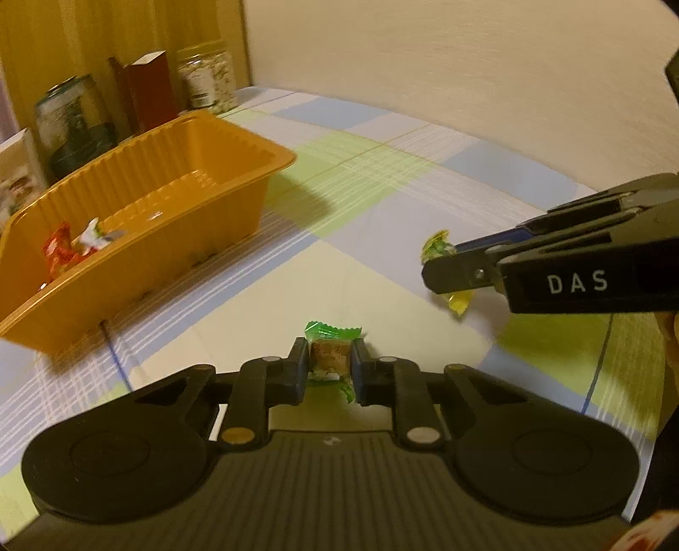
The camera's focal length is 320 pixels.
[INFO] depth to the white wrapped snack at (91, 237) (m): 0.228
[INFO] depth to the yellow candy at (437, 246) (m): 0.166
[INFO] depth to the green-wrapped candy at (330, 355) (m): 0.144
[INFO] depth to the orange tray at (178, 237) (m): 0.193
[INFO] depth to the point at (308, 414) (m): 0.151
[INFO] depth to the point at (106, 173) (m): 0.274
